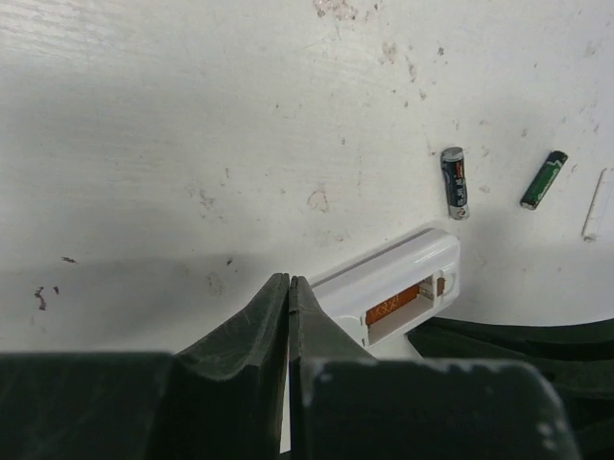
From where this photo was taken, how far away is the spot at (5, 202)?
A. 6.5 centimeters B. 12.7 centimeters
B
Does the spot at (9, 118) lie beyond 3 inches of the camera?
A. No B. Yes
B
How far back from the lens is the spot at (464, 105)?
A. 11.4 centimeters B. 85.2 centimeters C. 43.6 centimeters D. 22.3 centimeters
D
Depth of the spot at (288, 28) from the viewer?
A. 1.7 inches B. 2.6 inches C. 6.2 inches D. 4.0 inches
C
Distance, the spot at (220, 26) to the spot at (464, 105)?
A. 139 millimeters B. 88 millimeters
A
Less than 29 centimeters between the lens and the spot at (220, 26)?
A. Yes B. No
A
